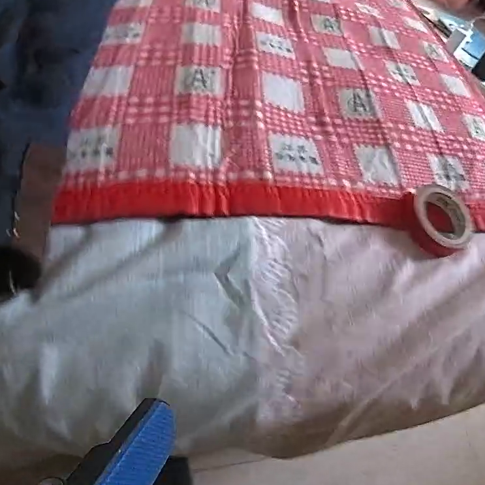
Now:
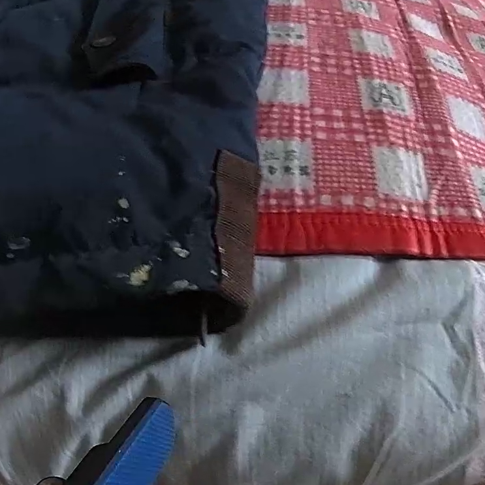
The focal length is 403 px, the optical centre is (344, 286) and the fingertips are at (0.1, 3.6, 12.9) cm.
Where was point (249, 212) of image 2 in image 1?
[48, 187]
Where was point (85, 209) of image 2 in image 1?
out of view
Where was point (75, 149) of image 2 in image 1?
out of view
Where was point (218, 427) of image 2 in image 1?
[26, 365]
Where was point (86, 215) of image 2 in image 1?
out of view
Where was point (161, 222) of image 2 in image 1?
out of view
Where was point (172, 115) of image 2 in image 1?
[1, 118]
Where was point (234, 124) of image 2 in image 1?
[48, 119]
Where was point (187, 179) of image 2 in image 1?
[2, 166]
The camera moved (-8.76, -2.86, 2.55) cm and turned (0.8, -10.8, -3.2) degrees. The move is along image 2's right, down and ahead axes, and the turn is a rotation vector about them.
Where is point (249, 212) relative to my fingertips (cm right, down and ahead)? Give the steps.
Same point in image 1: (48, 187)
Lens distortion: too large to triangulate
Depth ≈ 19.8 cm
Right of the camera ≈ -4.8 cm
Down from the camera ≈ -3.8 cm
From the fingertips = (right, down, depth) - fingertips = (-4.8, -3.8, 19.8) - (0.1, 3.6, 12.9) = (-4.9, -7.4, 6.9) cm
If I closed now, would that point be between the fingertips? no
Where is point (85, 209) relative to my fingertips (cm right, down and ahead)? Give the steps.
Same point in image 1: out of view, so can't triangulate
Depth ≈ 15.8 cm
Right of the camera ≈ -12.1 cm
Down from the camera ≈ -3.6 cm
From the fingertips = (right, down, depth) - fingertips = (-12.1, -3.6, 15.8) - (0.1, 3.6, 12.9) = (-12.2, -7.2, 2.9) cm
If I closed now, would that point be between the fingertips? no
